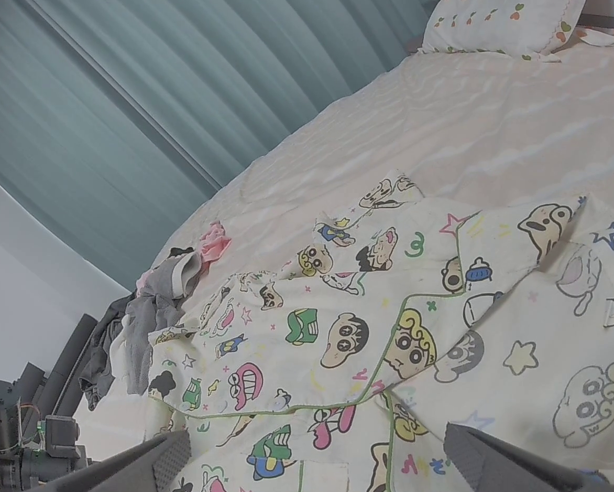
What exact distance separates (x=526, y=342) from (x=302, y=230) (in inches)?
13.24

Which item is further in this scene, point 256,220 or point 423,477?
point 256,220

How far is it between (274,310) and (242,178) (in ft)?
3.227

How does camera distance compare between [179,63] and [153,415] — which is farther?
[179,63]

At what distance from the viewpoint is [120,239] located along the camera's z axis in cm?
204.1

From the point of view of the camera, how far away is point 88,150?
1.555m

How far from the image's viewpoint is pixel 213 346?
341mm

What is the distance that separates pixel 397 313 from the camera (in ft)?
0.607

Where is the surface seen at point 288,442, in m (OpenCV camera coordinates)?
(-0.015, 0.148, 0.172)

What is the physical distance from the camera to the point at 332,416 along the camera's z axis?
0.558ft

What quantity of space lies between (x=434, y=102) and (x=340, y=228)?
34.9cm

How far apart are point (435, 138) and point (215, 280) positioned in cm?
45.9

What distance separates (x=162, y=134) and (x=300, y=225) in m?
1.514

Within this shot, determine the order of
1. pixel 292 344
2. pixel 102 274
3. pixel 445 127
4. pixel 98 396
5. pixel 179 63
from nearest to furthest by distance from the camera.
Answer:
1. pixel 292 344
2. pixel 445 127
3. pixel 98 396
4. pixel 179 63
5. pixel 102 274

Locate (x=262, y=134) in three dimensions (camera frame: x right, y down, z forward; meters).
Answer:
(-0.248, -0.628, 1.497)

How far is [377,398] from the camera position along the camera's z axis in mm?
161

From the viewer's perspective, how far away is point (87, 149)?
5.069 ft

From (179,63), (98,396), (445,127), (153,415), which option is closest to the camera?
(153,415)

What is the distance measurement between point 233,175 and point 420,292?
1.631 m

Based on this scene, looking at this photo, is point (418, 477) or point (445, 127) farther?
point (445, 127)

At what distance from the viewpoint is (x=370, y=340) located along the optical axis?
19.6 cm

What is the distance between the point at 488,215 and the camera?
185 mm

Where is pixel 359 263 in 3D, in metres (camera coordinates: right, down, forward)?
(0.054, 0.017, 0.274)
